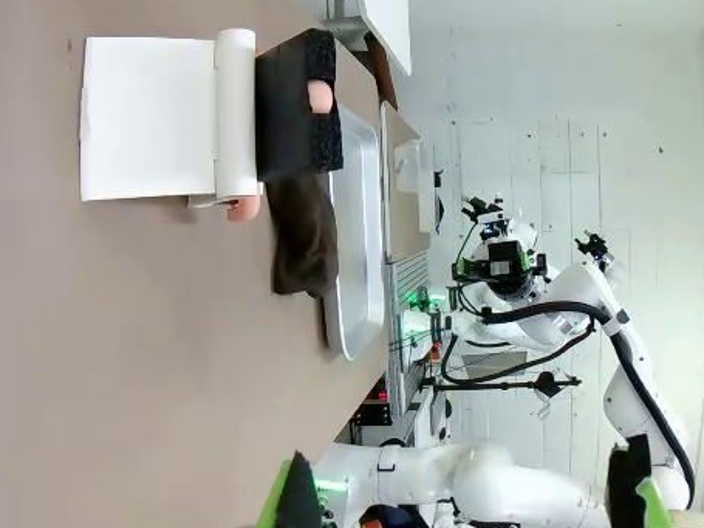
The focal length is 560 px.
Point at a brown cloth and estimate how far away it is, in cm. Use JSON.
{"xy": [304, 267], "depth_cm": 59.4}
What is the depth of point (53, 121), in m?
0.261
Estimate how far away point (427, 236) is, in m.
3.062
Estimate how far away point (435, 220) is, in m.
3.453
